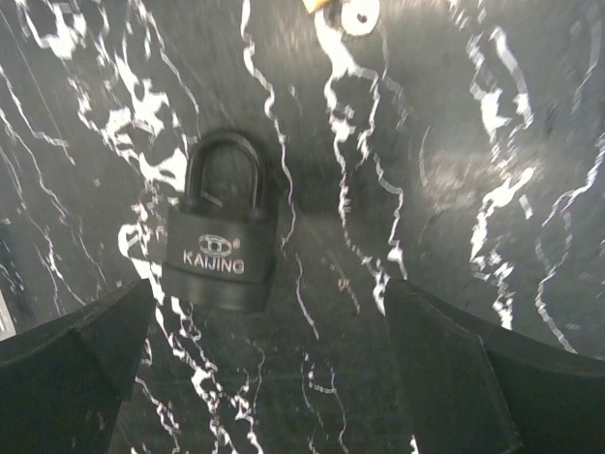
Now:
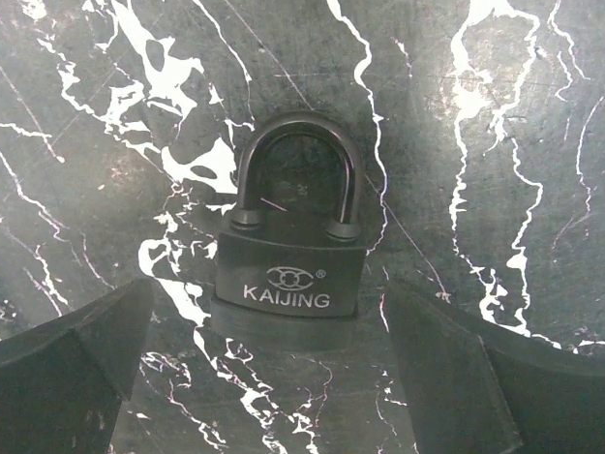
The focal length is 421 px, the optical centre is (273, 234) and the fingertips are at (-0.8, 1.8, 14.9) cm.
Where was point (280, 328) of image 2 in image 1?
[209, 289]
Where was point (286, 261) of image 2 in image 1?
[212, 231]
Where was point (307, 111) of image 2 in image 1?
[232, 131]
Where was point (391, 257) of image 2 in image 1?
[302, 247]
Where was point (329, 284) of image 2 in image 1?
[243, 252]
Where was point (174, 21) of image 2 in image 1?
[152, 70]
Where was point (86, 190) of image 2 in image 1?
[86, 184]
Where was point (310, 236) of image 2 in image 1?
[230, 214]
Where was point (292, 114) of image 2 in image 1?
[222, 131]
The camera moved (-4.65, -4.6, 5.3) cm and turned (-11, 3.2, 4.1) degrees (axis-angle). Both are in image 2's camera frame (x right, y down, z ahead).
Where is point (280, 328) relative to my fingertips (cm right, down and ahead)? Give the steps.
Same point in image 1: (209, 289)
Lens distortion: small
With the camera's turn undone = (209, 289) rotated by (11, -3.2, -4.1) degrees = (186, 213)
Shift in y = 213 − 328 = -115 px
Pixels from centre = 213 − 234 = -21 px
Depth = (focal length × move down − pixels from centre × move ahead) / shift = (421 × (-4.6) − (-21) × 5.3) / (-115) = (-1936.6 − (-111.3)) / (-115) = -1825.3 / (-115) = 15.9 cm
Right of the camera = (x − centre x) × depth / focal length = (280 − 273) × 15.9 / 421 = 0.3 cm
Down from the camera = (y − centre y) × depth / focal length = (328 − 234) × 15.9 / 421 = 3.6 cm
From the fingertips = (right, down, depth) − fingertips = (0.3, 3.6, 15.9) − (-0.8, 1.8, 14.9) = (1.1, 1.8, 1.0) cm
Between the fingers? no
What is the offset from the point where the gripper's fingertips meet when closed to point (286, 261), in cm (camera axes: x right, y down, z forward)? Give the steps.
Same point in image 1: (212, 231)
Lens distortion: small
With the camera's turn undone = (212, 231) rotated by (11, -3.2, -4.1) degrees = (183, 154)
Shift in y = 154 − 261 = -107 px
Pixels from centre = 154 − 234 = -80 px
Depth = (focal length × move down − pixels from centre × move ahead) / shift = (421 × (-4.6) − (-80) × 5.3) / (-107) = (-1936.6 − (-424)) / (-107) = -1512.6 / (-107) = 14.1 cm
Right of the camera = (x − centre x) × depth / focal length = (286 − 273) × 14.1 / 421 = 0.4 cm
Down from the camera = (y − centre y) × depth / focal length = (261 − 234) × 14.1 / 421 = 0.9 cm
From the fingertips = (right, down, depth) − fingertips = (0.4, 0.9, 14.1) − (-0.8, 1.8, 14.9) = (1.2, -0.9, -0.8) cm
Between the fingers? maybe
